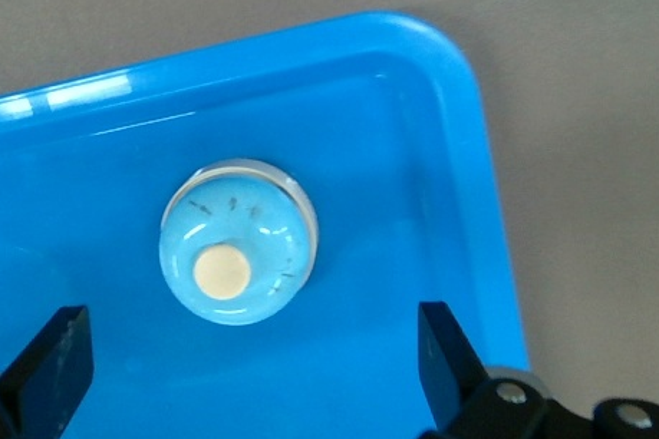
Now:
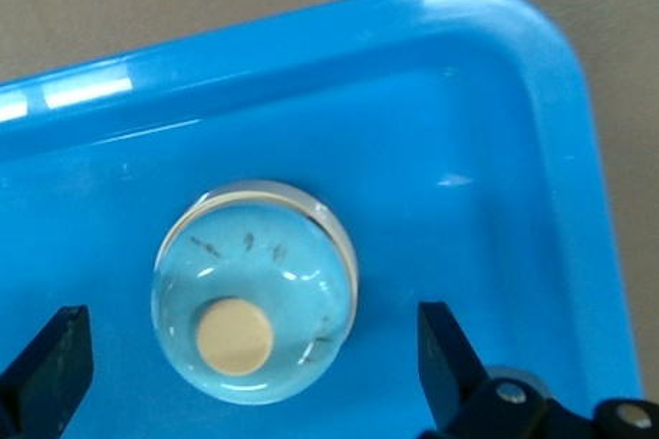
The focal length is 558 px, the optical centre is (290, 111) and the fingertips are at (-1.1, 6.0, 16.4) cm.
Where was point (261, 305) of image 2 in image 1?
[242, 250]
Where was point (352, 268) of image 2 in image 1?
[312, 225]
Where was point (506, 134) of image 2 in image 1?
[423, 123]
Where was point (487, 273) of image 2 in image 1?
[412, 226]
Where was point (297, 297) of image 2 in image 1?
[269, 245]
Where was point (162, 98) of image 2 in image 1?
[165, 97]
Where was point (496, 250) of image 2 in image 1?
[418, 209]
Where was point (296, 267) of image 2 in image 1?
[268, 223]
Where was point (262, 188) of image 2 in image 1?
[242, 164]
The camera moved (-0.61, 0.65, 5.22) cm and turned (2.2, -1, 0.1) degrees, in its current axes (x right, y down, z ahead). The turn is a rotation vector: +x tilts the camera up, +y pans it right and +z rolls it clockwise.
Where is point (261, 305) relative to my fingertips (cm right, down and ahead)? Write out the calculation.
In image 1: (242, 250)
Lens distortion: small
With the camera's turn undone = (242, 250) rotated by (-2.2, 1, -0.1) degrees = (252, 273)
Shift in y = 273 - 305 = -32 px
Pixels from centre = 273 - 111 = 162 px
Depth = (focal length * move down - pixels from centre * move ahead) / shift = (558 * 0.65 - 162 * 5.22) / (-32) = (362.7 - 845.64) / (-32) = -482.94 / (-32) = 15.1 cm
Right of the camera = (x - centre x) * depth / focal length = (261 - 290) * 15.1 / 558 = -0.8 cm
Down from the camera = (y - centre y) * depth / focal length = (305 - 111) * 15.1 / 558 = 5.2 cm
Offset = (right, down, depth) - fingertips = (-0.8, 5.2, 15.1) - (-1.1, 6.0, 16.4) = (0.3, -0.8, -1.3) cm
If I closed now, would that point be between the fingertips? yes
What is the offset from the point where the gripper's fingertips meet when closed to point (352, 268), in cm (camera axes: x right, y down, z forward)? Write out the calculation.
In image 1: (312, 225)
Lens distortion: small
With the camera's turn undone = (312, 225) rotated by (-2.2, 1, -0.1) degrees = (322, 248)
Shift in x = 322 - 352 = -30 px
Pixels from centre = 322 - 290 = 32 px
Depth = (focal length * move right - pixels from centre * move ahead) / shift = (558 * (-0.61) - 32 * 5.22) / (-30) = (-340.38 - 167.04) / (-30) = -507.42 / (-30) = 16.9 cm
Right of the camera = (x - centre x) * depth / focal length = (352 - 290) * 16.9 / 558 = 1.9 cm
Down from the camera = (y - centre y) * depth / focal length = (268 - 111) * 16.9 / 558 = 4.8 cm
Offset = (right, down, depth) - fingertips = (1.9, 4.8, 16.9) - (-1.1, 6.0, 16.4) = (3.0, -1.2, 0.5) cm
If I closed now, would that point be between the fingertips? maybe
